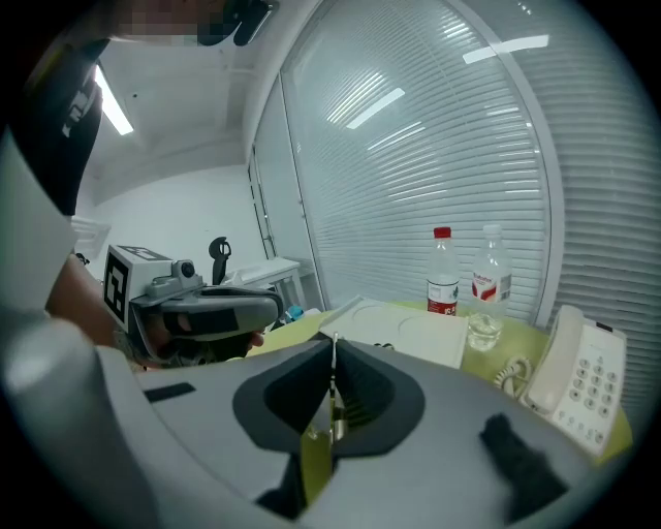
How much distance separates the camera from the spot at pixel column 306, row 275? (Unit: feet) Round it. 4 ft
Between the spot at pixel column 238, row 258 and the spot at pixel column 374, row 183, which is at greater depth? The spot at pixel column 238, row 258
What's the depth to the spot at pixel column 217, row 216? (Unit: feet) Round it. 8 ft
